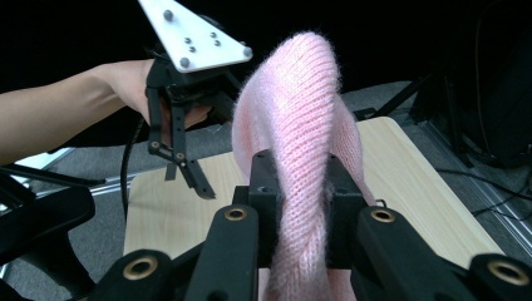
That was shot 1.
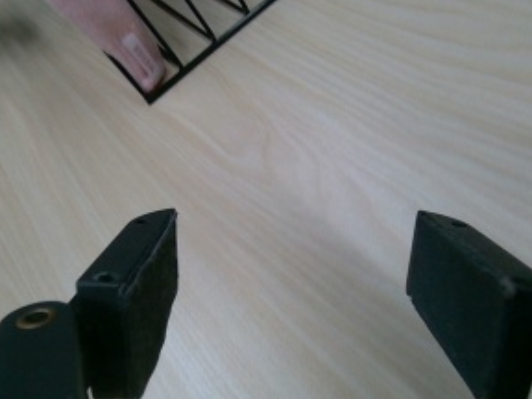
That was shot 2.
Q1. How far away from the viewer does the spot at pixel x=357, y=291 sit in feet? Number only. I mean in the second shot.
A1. 0.6

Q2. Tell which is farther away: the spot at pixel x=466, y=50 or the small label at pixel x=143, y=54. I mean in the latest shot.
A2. small label at pixel x=143, y=54

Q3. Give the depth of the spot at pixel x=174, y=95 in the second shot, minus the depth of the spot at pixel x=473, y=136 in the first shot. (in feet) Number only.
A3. -3.4

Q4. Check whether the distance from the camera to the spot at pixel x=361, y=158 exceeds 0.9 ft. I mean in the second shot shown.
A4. No

